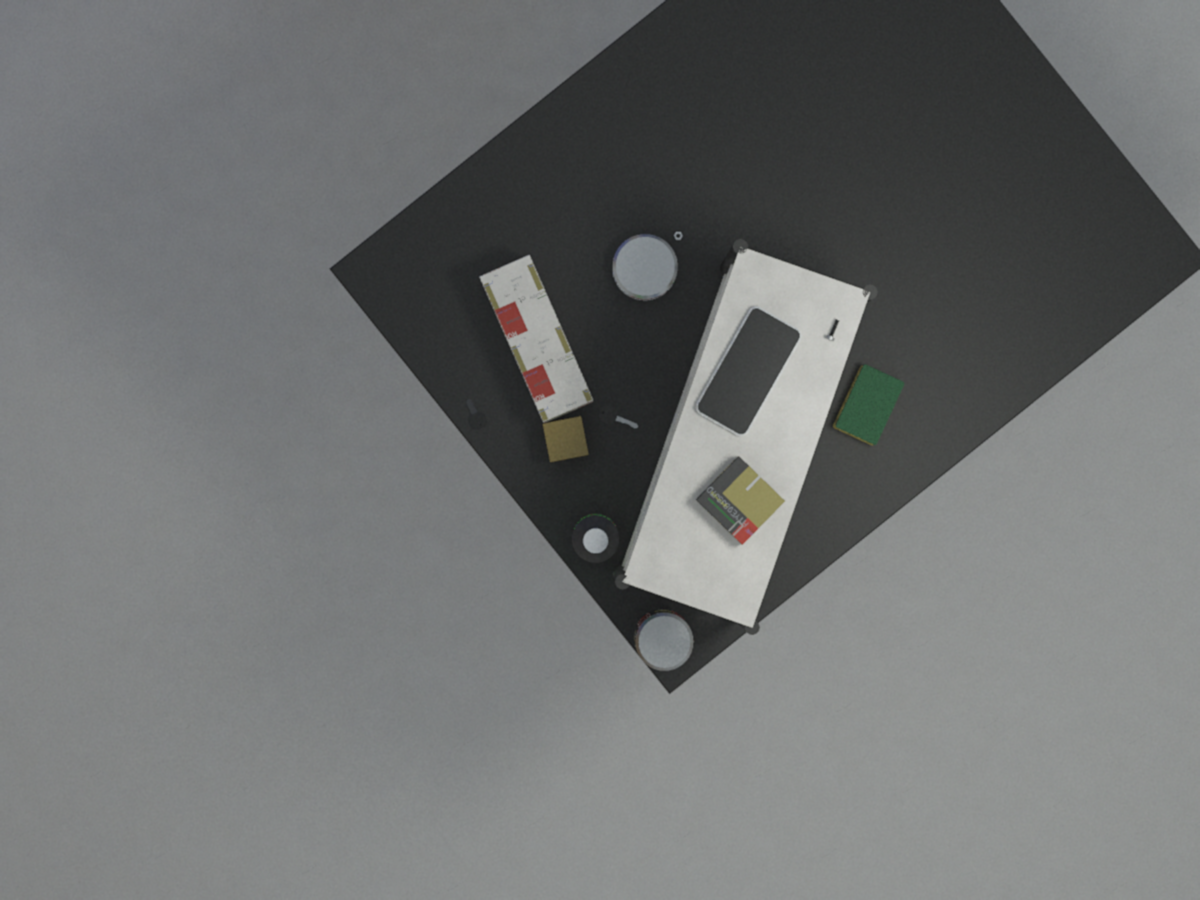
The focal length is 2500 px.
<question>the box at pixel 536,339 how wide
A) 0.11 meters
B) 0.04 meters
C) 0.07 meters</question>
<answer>C)</answer>
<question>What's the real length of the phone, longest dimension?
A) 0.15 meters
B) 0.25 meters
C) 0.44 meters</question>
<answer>A)</answer>
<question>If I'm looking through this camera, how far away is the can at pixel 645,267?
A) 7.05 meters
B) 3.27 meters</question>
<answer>B)</answer>
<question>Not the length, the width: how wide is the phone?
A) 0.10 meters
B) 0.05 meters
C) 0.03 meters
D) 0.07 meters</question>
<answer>D)</answer>
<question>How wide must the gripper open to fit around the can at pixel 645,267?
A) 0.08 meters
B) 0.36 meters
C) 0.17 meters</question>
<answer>A)</answer>
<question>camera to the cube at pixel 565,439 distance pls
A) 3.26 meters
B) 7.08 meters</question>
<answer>A)</answer>
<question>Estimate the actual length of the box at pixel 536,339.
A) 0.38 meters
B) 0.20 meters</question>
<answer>B)</answer>
